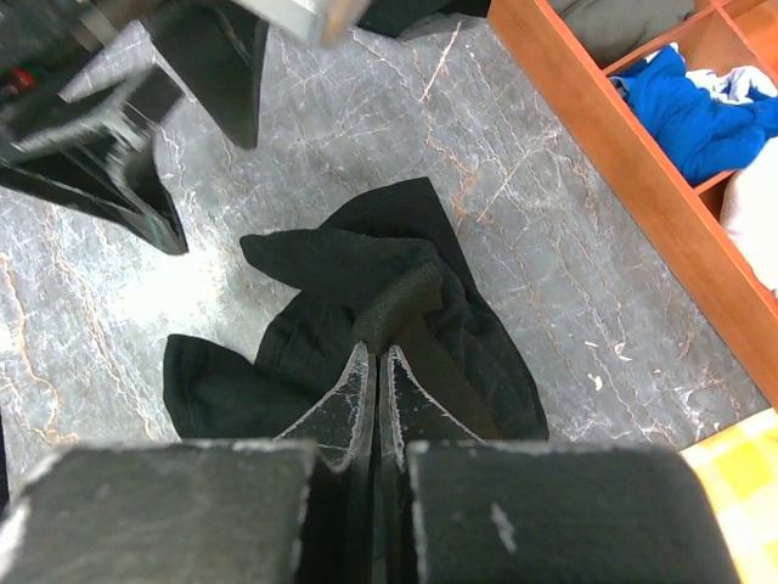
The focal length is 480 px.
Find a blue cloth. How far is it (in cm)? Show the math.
Position in the image: (709, 136)
Opposite edges: (662, 50), (749, 162)
Span in pixels = √((749 − 662)² + (162 − 50)²) = 142 px
Real span ≈ 7.7 cm
Distance = focal length × real span / span in pixels = 480 × 7.7 / 142 = 26.0 cm
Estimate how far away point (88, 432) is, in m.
0.276
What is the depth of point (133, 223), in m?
0.197
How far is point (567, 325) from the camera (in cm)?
29.0
